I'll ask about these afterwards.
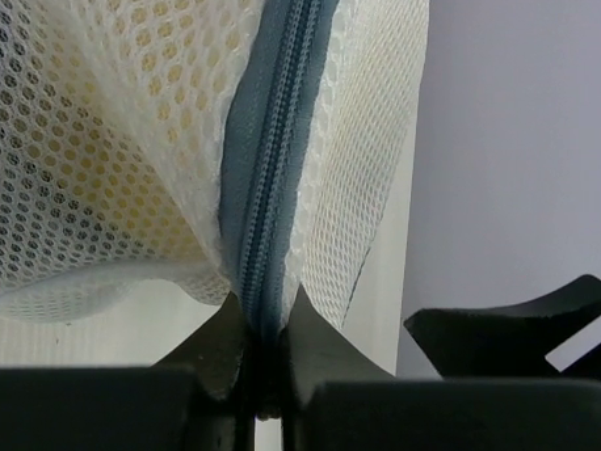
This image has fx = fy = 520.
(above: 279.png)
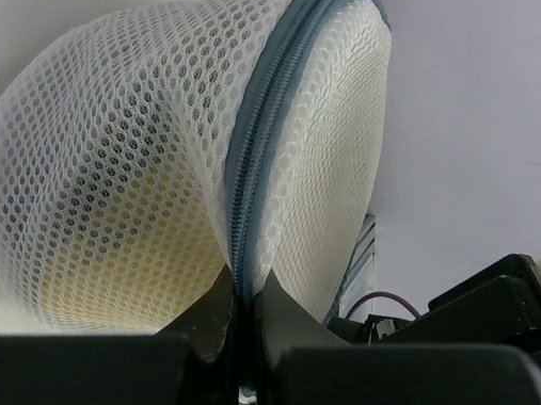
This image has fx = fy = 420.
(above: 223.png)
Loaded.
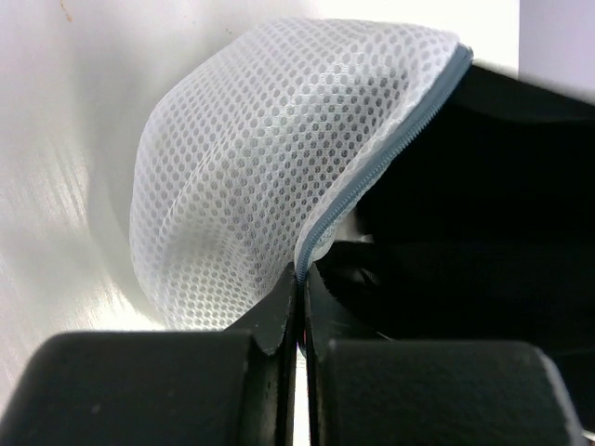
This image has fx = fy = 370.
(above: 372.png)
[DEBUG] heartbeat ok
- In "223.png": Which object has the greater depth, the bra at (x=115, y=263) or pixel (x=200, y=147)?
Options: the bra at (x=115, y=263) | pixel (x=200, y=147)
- the bra at (x=115, y=263)
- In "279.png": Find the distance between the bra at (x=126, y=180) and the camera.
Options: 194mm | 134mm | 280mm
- 134mm
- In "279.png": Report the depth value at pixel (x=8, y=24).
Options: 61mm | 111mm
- 111mm
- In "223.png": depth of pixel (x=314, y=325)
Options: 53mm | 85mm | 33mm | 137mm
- 85mm
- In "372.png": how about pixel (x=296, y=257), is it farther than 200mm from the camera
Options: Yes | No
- No
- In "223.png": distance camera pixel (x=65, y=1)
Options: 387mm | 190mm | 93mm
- 190mm
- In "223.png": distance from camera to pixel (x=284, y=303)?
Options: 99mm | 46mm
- 99mm
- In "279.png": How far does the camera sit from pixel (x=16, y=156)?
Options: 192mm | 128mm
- 128mm
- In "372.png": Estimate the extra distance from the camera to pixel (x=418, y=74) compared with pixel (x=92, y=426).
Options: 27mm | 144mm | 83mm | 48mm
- 83mm
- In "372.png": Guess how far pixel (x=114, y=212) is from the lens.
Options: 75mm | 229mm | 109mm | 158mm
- 158mm
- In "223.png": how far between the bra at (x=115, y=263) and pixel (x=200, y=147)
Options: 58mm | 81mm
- 58mm
